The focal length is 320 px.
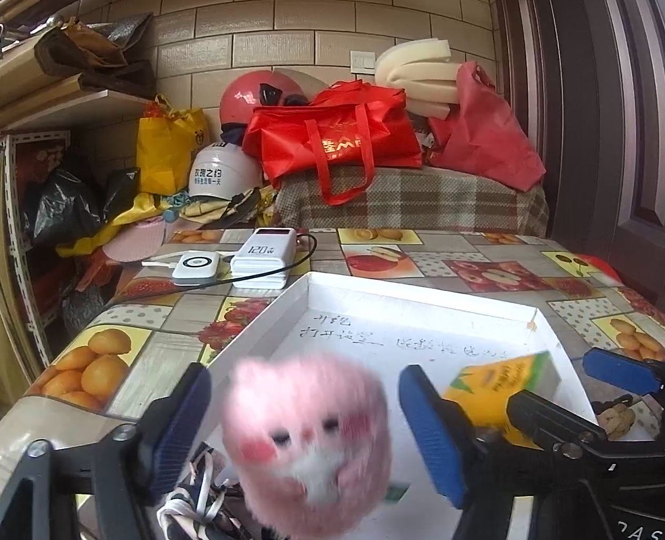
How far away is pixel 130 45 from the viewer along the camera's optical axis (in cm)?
68.7

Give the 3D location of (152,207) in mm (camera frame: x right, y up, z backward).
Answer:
(-462, 170, -739)

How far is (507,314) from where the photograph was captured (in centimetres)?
28.4

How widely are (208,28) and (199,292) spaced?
1.005 metres

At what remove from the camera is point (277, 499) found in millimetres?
86

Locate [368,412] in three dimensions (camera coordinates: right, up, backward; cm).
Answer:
(1.3, -4.7, -10.0)

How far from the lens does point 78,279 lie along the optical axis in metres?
0.738

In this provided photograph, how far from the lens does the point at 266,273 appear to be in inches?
14.46

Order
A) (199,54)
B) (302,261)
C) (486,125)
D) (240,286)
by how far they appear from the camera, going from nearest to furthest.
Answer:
1. (240,286)
2. (302,261)
3. (486,125)
4. (199,54)

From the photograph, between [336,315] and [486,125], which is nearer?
[336,315]

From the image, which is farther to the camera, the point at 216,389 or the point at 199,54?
the point at 199,54

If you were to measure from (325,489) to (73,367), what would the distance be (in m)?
0.253

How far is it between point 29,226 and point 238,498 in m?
0.943

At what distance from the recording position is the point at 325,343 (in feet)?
0.929

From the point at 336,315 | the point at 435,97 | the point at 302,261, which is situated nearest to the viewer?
the point at 336,315

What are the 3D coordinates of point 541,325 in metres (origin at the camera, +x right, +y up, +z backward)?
(0.203, -0.049, -0.261)

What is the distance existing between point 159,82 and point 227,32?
11.46 inches

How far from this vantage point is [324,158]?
0.678 metres

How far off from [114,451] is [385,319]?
0.283m

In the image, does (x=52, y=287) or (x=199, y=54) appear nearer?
(x=52, y=287)

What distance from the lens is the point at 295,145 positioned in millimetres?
678

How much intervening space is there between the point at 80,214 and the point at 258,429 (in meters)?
0.885

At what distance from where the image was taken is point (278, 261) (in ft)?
1.262
